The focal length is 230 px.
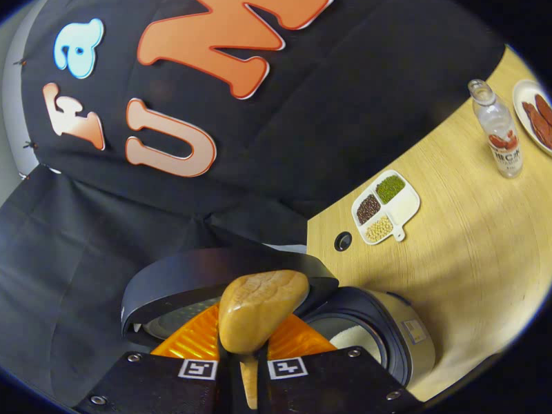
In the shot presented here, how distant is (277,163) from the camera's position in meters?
0.674

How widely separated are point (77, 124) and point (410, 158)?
1.100 meters

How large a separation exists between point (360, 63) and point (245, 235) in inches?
38.27

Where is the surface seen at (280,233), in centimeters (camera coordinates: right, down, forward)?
(2.5, 15.3, 112.5)

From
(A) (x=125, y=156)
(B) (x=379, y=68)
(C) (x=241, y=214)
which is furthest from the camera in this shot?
(C) (x=241, y=214)

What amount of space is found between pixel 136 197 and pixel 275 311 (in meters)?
1.045

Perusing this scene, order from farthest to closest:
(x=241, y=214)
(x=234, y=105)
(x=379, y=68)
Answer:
(x=241, y=214) → (x=234, y=105) → (x=379, y=68)

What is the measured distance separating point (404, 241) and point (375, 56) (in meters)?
0.451

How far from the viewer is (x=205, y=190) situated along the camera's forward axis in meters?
0.902

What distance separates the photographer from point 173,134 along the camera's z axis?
1.932 feet

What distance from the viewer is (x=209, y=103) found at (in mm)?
490

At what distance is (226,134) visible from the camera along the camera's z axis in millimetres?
588

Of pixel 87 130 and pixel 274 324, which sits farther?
pixel 87 130

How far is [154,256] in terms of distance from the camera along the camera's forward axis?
869 millimetres

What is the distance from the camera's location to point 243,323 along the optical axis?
8.1cm

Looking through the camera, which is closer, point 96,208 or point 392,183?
point 392,183

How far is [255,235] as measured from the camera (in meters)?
1.116

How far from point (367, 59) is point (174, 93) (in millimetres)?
483

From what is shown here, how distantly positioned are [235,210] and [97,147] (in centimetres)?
68.9

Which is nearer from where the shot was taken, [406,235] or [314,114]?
[406,235]

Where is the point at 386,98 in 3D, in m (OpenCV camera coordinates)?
(0.279, -0.285, 0.424)

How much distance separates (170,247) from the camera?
3.094 ft

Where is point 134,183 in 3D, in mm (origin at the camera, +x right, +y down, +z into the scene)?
(-623, -119, 834)
